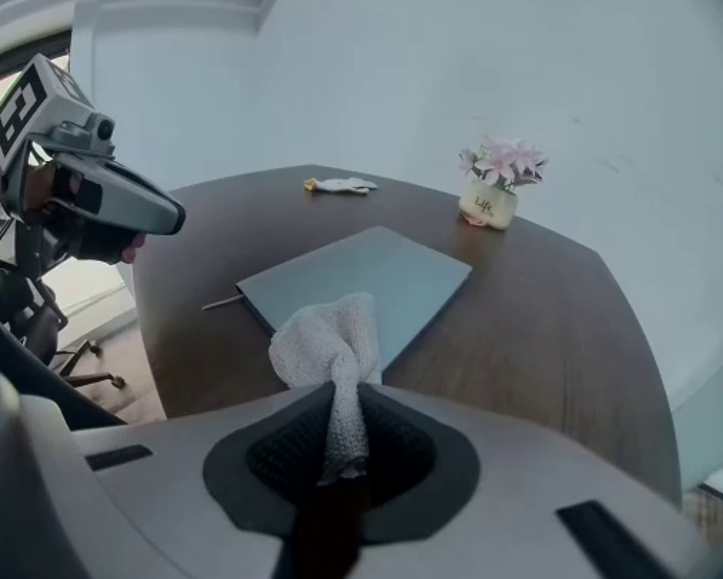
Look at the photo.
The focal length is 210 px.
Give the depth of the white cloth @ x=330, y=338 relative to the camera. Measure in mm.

Around 129 mm

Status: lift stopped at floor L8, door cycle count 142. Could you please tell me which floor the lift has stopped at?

Floor L8

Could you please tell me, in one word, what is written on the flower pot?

Life

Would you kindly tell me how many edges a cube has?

Twelve edges

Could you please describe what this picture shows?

A gripper holds a pale cloth over a dark table with a flat grey rectangular item, a small pot of pink flowers and a white and yellow item on it, while another gripper device is visible on the left.

